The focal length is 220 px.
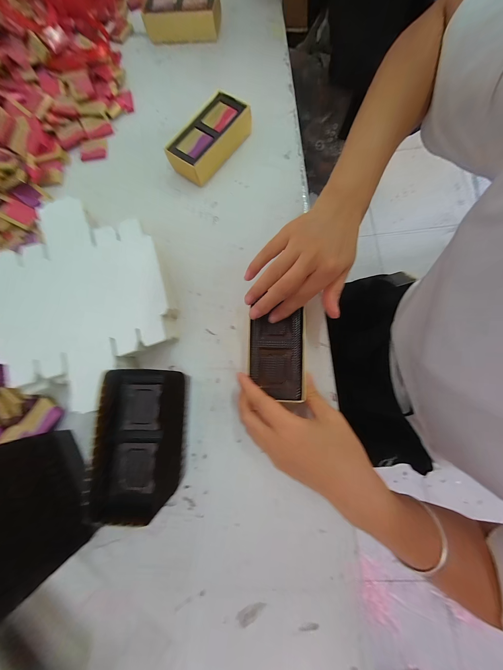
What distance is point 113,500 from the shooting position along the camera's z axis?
0.181m

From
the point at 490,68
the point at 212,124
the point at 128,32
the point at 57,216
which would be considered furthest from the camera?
the point at 128,32

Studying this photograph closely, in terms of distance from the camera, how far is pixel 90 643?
0.213 metres

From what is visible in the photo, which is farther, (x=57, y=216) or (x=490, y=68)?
(x=57, y=216)

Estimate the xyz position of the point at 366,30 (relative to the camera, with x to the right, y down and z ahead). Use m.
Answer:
(0.254, -0.674, 0.493)

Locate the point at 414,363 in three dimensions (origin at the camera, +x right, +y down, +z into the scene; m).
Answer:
(0.213, 0.037, 0.293)

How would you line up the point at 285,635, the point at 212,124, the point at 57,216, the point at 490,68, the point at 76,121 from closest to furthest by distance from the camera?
1. the point at 490,68
2. the point at 285,635
3. the point at 57,216
4. the point at 212,124
5. the point at 76,121

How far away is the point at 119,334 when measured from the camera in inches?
9.77

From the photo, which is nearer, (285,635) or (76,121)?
(285,635)

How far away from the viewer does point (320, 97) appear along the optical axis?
0.446 m

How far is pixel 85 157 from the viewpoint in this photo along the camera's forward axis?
0.334 meters

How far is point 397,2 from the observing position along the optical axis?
0.444 metres

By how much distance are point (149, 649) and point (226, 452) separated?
0.184m

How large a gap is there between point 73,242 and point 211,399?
0.810 ft

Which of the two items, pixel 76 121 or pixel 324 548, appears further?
pixel 76 121

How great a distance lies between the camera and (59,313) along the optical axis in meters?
0.254

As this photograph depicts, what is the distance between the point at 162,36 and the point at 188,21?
0.052 m

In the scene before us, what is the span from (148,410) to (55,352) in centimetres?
13.8

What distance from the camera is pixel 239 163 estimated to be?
0.988ft

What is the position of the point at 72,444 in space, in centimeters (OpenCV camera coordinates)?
(-20.0, 12.2, 25.0)

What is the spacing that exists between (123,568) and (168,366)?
20.5 cm

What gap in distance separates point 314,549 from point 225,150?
0.475 metres

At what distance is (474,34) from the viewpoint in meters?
0.176
